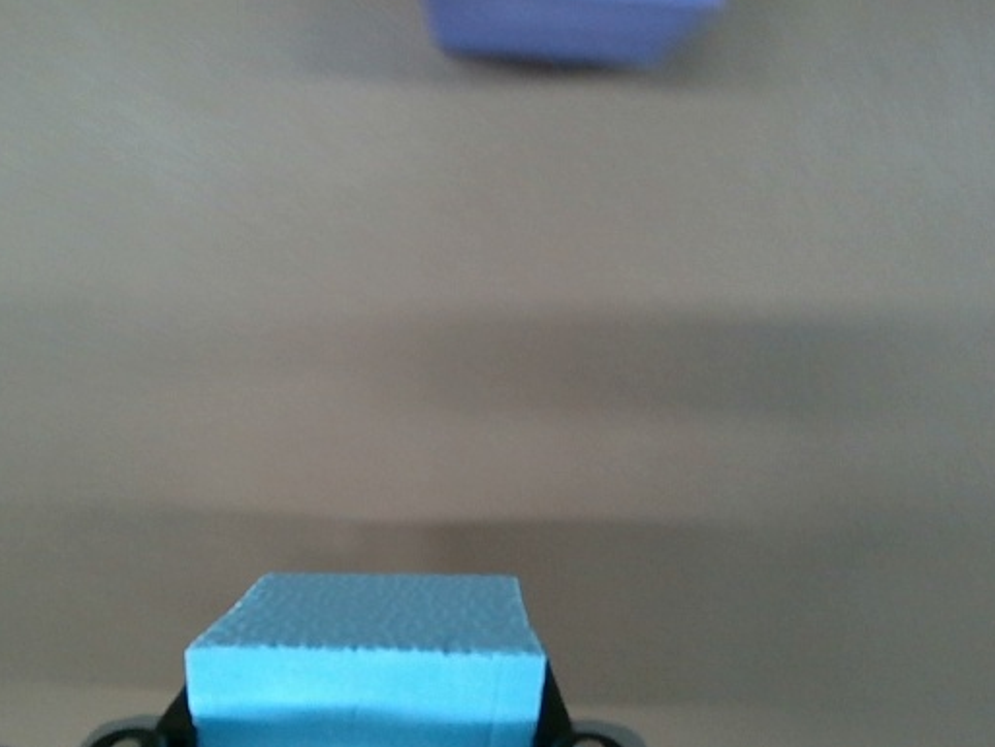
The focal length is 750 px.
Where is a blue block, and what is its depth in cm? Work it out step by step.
Location: (365, 705)
Opposite edges: (194, 721), (536, 721)
Size in the image = 536 - 194 = 342 px
True size ≈ 5.7 cm
Distance from the camera = focal length · true size / size in the image = 750 · 5.7 / 342 = 12.5 cm
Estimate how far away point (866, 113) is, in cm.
20.8
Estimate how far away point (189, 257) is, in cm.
22.2
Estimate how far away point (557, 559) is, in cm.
24.0
